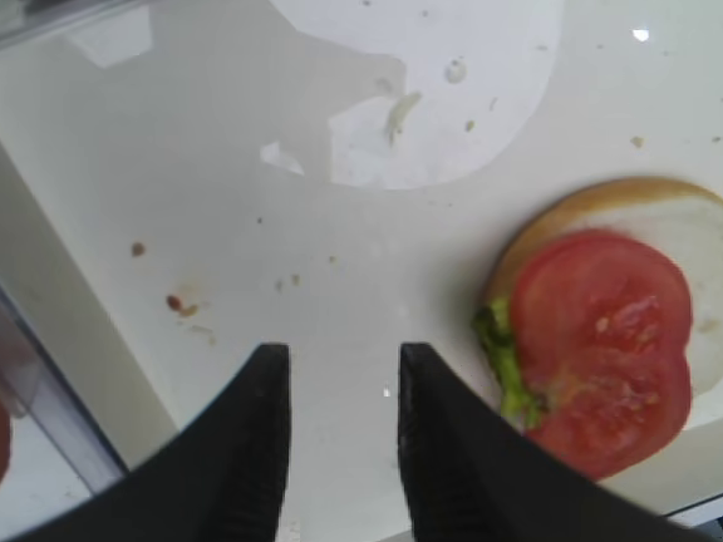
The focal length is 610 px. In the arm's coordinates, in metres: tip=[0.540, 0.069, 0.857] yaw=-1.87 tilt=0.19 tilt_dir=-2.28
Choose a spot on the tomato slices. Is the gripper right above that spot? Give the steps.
Tomato slices: at (604, 344)
Going straight down, the gripper lands at: (302, 242)
Gap right in the image ≈ 0.085 m
Gap up in the image ≈ -0.028 m
Image right, in the arm's axes = (cos(yaw), sin(yaw)) = (cos(-1.87), sin(-1.87)) = (-0.295, -0.956)
Image up, in the arm's axes = (-sin(yaw), cos(yaw)) = (0.956, -0.295)
Move = gap right · image right + gap up · image up = 0.085 · (-0.295, -0.956) + (-0.028) · (0.956, -0.295) = (-0.052, -0.073) m
New position = tip + move = (0.540, 0.069) + (-0.052, -0.073) = (0.488, -0.004) m
Length of the move = √((-0.052)² + (-0.073)²) = 0.090 m
Lined up (within 0.02 m)? 0.090 ≥ 0.02, so no
